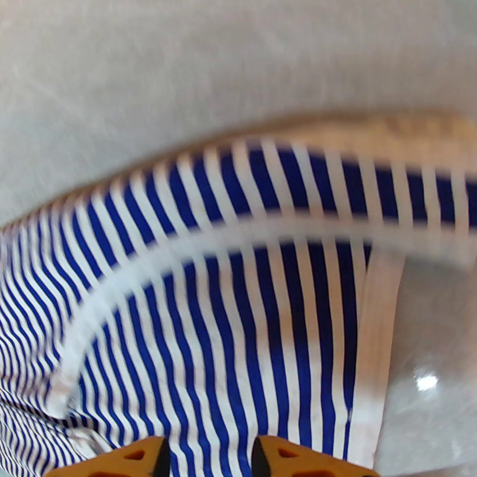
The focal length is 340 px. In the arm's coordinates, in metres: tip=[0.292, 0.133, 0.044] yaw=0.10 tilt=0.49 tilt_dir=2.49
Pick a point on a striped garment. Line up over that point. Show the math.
Striped garment: pixel (189, 297)
Where the gripper would land: (239, 386)
Error right in the picture ~ -0.021 m
Error up in the picture ~ 0.033 m
Picture right, in the arm's axes = (cos(yaw), sin(yaw)) = (cos(0.10), sin(0.10)) = (0.995, 0.100)
Picture up, in the arm's axes = (-sin(yaw), cos(yaw)) = (-0.100, 0.995)
Move = error right * picture right + error up * picture up = -0.021 * (0.995, 0.100) + 0.033 * (-0.100, 0.995) = (-0.024, 0.031) m
Target = tip + move = (0.292, 0.133) + (-0.024, 0.031) = (0.268, 0.164) m
Length of the move = sqrt((-0.024)**2 + 0.031**2) = 0.039 m
Lined up before moving (within 0.02 m)? 0.039 >= 0.02, so no
